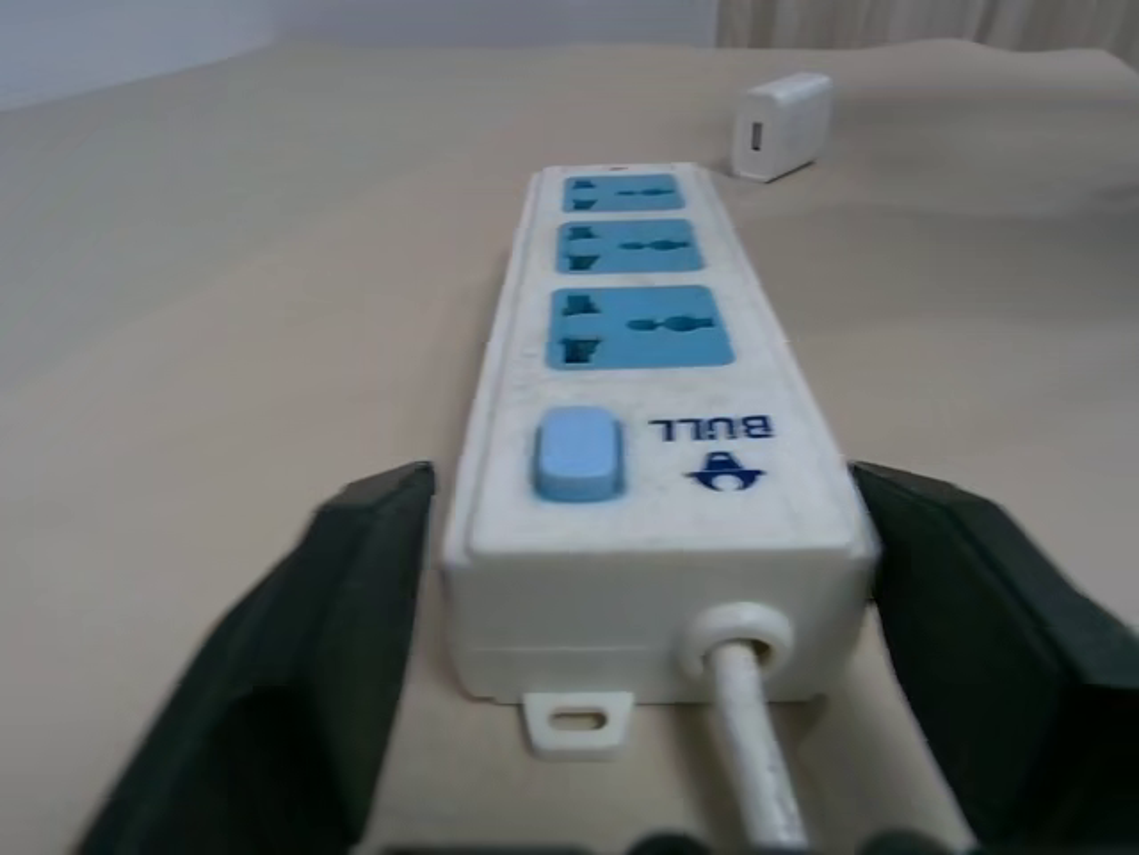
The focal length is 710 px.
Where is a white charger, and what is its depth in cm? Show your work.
Location: (780, 132)
Edge pixels: (782, 79), (782, 175)
Span in pixels = 175 - 79 = 96 px
Real span ≈ 3.9 cm
Distance = focal length · real span / span in pixels = 710 · 3.9 / 96 = 28.8 cm
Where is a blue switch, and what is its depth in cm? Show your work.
Location: (579, 462)
Edge pixels: (536, 454), (622, 454)
Span in pixels = 622 - 536 = 86 px
Real span ≈ 1.2 cm
Distance = focal length · real span / span in pixels = 710 · 1.2 / 86 = 9.9 cm
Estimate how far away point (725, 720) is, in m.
0.088
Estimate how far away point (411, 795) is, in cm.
9.5
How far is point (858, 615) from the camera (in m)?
0.092
